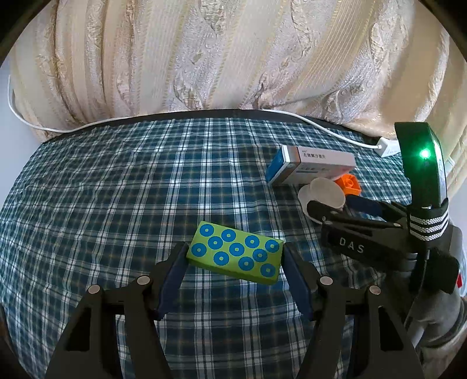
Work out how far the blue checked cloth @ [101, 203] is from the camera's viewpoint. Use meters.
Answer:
0.183 m, roughly.
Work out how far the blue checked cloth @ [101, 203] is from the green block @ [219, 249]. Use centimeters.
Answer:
They're about 17.7 cm apart.
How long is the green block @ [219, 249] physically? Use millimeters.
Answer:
That's around 59 mm.
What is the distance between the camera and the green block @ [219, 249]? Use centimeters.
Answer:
Roughly 11.2 cm.
